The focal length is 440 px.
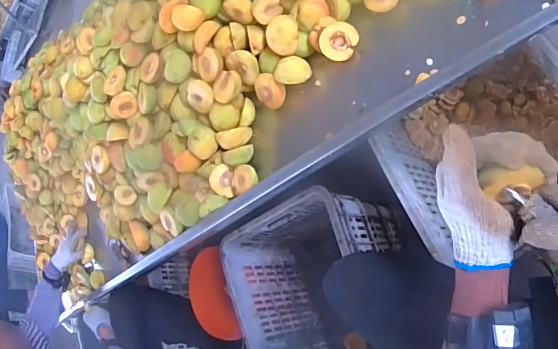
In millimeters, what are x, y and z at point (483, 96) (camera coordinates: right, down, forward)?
(439, -168, 861)

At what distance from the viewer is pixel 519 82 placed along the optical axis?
799 millimetres

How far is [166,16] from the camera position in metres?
0.79

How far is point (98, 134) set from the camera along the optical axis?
3.323ft

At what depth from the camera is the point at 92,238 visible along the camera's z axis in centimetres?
140.8

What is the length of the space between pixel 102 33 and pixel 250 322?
0.71 metres

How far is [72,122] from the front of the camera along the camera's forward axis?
1.12 meters

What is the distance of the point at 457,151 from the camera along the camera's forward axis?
35.4 cm

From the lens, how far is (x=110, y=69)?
91.6cm

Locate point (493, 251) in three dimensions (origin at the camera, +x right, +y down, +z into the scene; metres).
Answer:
(0.191, 0.075, 0.363)

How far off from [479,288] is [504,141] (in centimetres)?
14.3

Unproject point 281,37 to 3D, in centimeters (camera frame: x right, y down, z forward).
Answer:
(-0.4, -23.0, 73.2)

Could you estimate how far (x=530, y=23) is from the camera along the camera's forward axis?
17.66 inches

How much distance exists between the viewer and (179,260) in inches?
56.34
